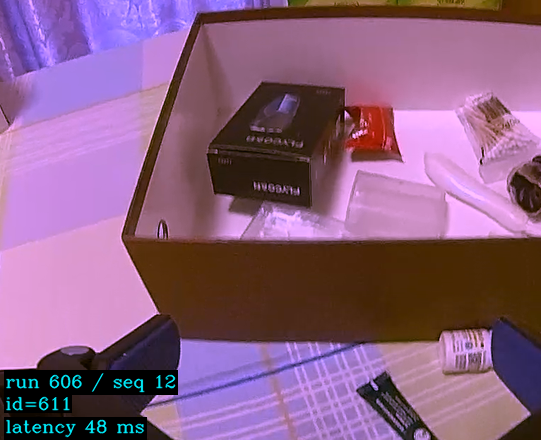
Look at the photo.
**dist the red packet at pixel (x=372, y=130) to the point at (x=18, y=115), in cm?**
40.2 cm

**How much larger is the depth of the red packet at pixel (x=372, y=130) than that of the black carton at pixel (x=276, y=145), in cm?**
7.3 cm

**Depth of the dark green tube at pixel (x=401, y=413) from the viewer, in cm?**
31.5 cm

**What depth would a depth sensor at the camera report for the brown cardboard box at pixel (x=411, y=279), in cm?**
28.4 cm

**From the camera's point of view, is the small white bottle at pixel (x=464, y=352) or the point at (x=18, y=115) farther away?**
the point at (x=18, y=115)

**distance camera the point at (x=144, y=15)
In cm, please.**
142.5 cm

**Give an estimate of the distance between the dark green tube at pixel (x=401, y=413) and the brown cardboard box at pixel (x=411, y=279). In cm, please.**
9.7 cm

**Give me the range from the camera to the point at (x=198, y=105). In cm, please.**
42.4 cm

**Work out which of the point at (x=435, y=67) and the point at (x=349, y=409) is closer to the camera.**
the point at (x=349, y=409)

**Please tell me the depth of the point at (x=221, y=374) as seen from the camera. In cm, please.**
35.1 cm

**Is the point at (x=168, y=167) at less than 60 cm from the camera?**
yes

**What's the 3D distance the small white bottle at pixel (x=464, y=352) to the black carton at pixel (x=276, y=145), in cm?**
19.3 cm

